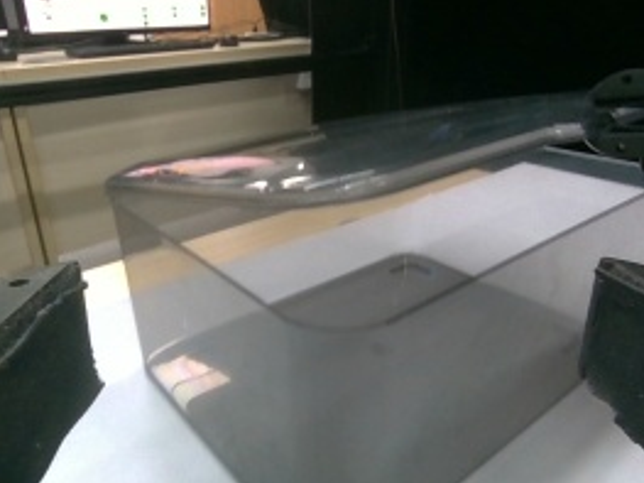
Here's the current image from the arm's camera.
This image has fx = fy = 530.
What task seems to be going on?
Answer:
The gripper seems to be approaching or handling a clear plastic container.
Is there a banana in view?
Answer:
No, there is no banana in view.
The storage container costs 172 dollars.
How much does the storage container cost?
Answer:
It costs 172 dollars.
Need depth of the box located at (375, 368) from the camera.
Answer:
152 millimeters.
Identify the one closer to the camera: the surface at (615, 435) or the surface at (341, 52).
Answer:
The surface at (615, 435).
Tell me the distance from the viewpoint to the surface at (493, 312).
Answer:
185 millimeters.
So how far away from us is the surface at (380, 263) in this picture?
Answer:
397 millimeters.
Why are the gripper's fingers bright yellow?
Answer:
They're black, not yellow.
